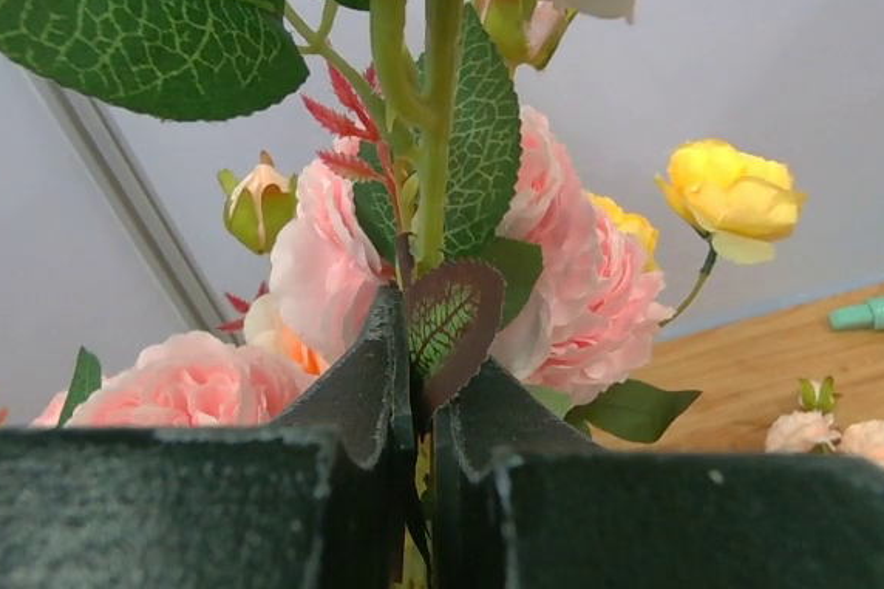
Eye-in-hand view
Would shifting the yellow bloom at (730, 194) a little to the left in the picture bring it closer to the pink bloom at (325, 263) there?
=> Yes
Which would be the incorrect pick if the instruction was 'take the one on the left in this view', the yellow bloom at (730, 194) or the pink bloom at (325, 263)?
=> The yellow bloom
Making a collage where they overlap and the real depth order is kept, which of the yellow bloom at (730, 194) or the pink bloom at (325, 263) goes behind?
=> The yellow bloom
